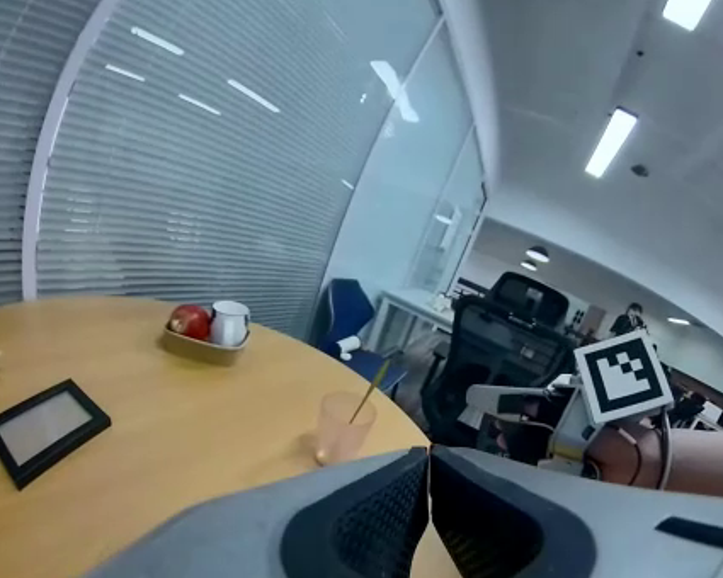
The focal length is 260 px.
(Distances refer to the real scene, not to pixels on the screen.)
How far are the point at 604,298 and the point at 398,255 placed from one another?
14.874 feet

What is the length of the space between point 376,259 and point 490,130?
2.091 meters

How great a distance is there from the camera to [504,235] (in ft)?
14.328

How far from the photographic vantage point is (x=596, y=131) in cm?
195.3

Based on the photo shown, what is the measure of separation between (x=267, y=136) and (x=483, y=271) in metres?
4.733

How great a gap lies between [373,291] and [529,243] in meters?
3.955

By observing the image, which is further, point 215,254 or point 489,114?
point 489,114

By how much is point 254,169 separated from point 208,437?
77.9 centimetres

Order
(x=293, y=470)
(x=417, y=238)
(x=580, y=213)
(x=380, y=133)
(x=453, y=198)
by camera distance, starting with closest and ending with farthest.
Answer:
(x=293, y=470)
(x=380, y=133)
(x=417, y=238)
(x=453, y=198)
(x=580, y=213)

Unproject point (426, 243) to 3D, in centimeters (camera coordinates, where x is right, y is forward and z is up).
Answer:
(58.1, 230.6, 42.4)

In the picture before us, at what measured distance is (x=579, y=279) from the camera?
12.401 ft

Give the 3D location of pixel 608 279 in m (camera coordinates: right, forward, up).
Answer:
(4.478, 3.425, 0.316)

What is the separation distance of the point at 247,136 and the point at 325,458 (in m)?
0.871

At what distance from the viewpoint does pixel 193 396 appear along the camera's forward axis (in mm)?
380

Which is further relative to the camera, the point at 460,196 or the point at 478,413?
the point at 460,196

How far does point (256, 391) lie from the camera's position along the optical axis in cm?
44.9

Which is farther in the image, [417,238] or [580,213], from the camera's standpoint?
[580,213]

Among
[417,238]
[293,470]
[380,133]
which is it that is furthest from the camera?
[417,238]

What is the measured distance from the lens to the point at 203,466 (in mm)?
269

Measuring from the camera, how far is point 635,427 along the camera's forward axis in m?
0.108

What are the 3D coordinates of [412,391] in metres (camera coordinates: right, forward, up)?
(0.420, 2.065, -0.888)

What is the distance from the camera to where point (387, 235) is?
5.475 feet

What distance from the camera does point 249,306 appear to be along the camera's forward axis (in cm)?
101.3
